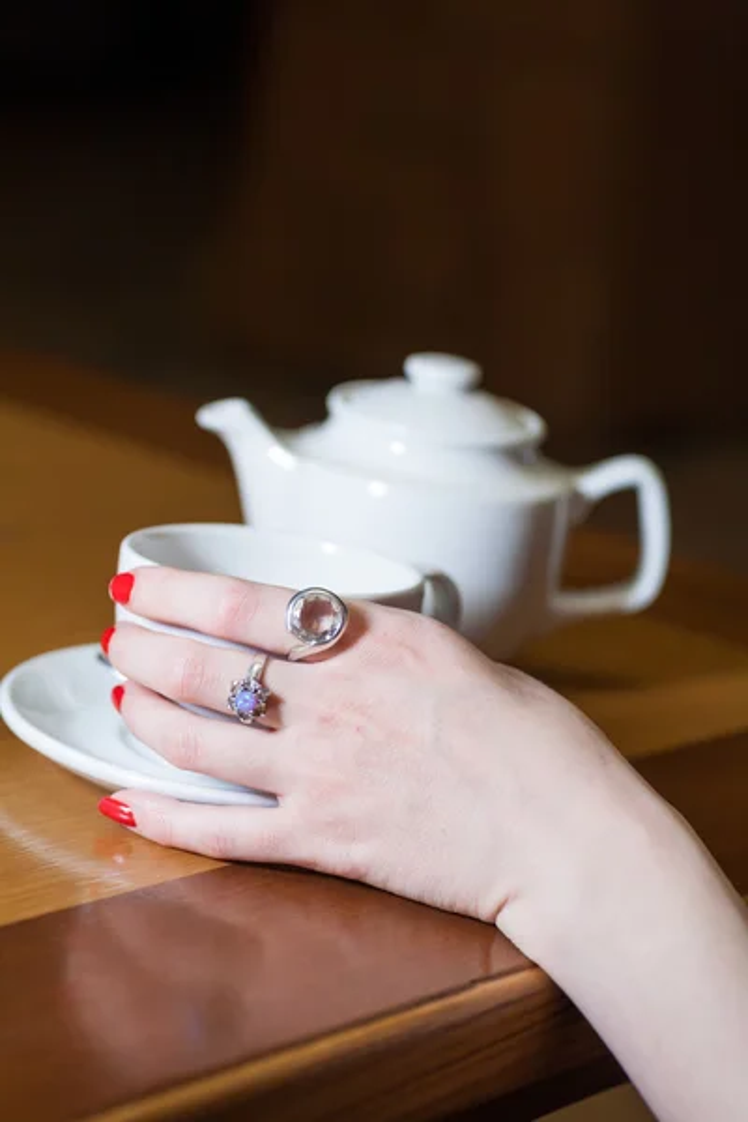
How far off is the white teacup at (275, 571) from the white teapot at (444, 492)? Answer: Roughly 7.8 centimetres
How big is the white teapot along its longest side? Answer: Roughly 18.3 centimetres
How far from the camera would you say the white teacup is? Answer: Roughly 81.1 centimetres
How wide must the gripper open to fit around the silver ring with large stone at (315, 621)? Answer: Roughly 2.3 centimetres
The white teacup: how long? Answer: Roughly 11.4 centimetres
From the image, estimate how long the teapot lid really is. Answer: Roughly 8.0 centimetres
